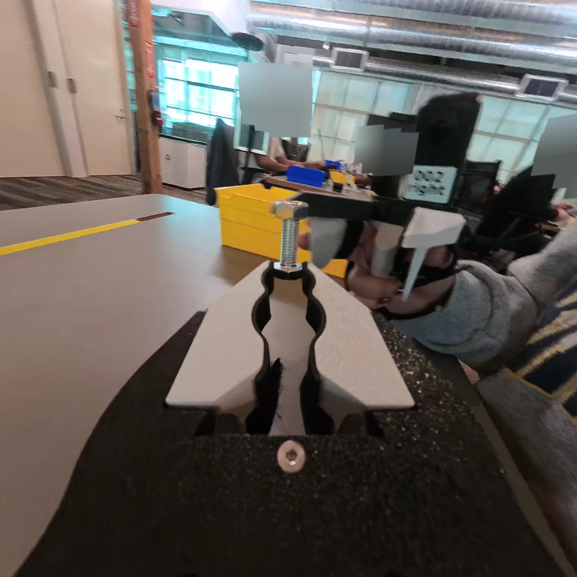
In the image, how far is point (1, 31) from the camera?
253.3cm

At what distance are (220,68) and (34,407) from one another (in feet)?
22.21

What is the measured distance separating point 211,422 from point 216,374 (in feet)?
0.04

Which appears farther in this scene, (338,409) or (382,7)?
(382,7)

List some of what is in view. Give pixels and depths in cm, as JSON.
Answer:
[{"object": "silver bolt", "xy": [288, 232], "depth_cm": 12.9}, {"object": "nut", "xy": [288, 267], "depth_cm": 13.6}, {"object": "yellow bin", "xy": [249, 218], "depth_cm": 42.9}, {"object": "grey sleeve", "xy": [487, 312], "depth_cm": 24.7}]

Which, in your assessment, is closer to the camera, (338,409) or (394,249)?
(338,409)

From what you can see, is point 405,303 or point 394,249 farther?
point 405,303

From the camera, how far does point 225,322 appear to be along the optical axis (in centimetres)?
8.9

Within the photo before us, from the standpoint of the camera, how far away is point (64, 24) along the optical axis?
2.97 metres

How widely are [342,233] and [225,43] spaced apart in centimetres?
617.0

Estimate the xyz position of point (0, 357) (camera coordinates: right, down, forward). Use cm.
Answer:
(-22.4, 5.4, 18.8)

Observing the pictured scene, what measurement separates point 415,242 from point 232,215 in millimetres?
379

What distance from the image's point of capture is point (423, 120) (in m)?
0.20

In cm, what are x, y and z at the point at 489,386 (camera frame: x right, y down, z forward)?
(20.0, 9.8, 24.1)

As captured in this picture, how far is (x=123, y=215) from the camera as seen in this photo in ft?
1.73

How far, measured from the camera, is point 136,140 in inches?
172.06

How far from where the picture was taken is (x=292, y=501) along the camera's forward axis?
0.143 feet

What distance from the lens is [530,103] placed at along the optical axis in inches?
191.72
